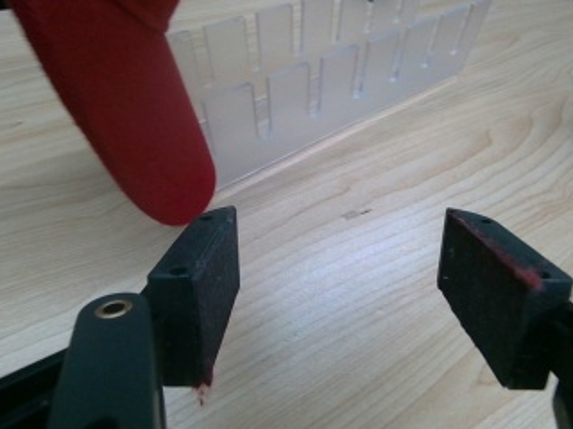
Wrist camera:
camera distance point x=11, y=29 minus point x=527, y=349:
32.7 cm
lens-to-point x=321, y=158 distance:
31.4 cm
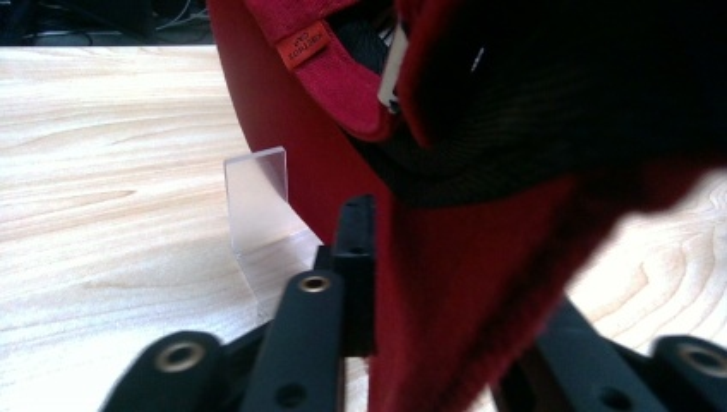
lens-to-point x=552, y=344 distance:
5.6 cm
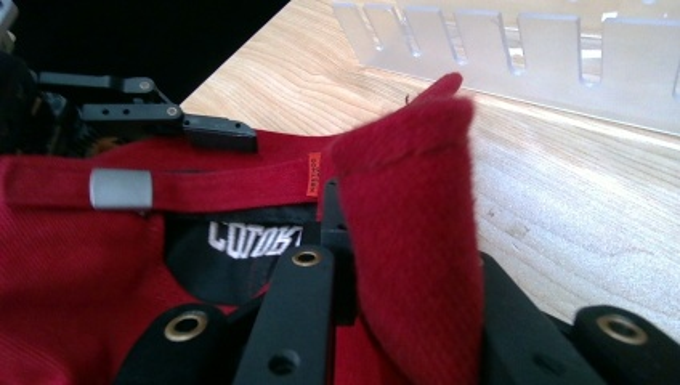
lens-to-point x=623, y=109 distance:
18.6 cm
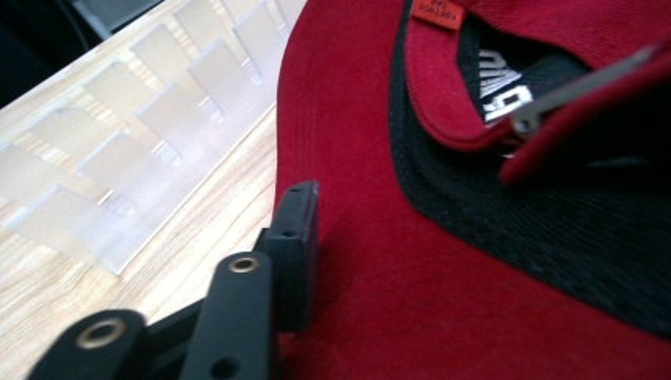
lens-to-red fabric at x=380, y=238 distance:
11.0 cm
